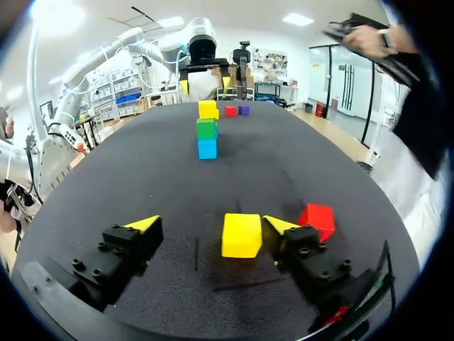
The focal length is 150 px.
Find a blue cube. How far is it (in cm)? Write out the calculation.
Pixel: (206, 145)
Edge pixels: (207, 138), (207, 158)
Apparent span = 158 − 138 = 20 px
Real span ≈ 3.4 cm
Depth = focal length × real span ÷ apparent span = 150 × 3.4 ÷ 20 = 25.5 cm
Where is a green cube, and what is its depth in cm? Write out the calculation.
Pixel: (206, 124)
Edge pixels: (196, 128), (216, 128)
Apparent span = 216 − 196 = 20 px
Real span ≈ 3.2 cm
Depth = focal length × real span ÷ apparent span = 150 × 3.2 ÷ 20 = 24.0 cm
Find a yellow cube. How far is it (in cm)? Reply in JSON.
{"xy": [242, 234], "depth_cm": 10.4}
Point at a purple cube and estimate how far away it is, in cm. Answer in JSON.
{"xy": [243, 108], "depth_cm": 48.6}
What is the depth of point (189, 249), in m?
0.122
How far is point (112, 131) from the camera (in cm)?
258.2
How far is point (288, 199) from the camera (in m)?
0.168
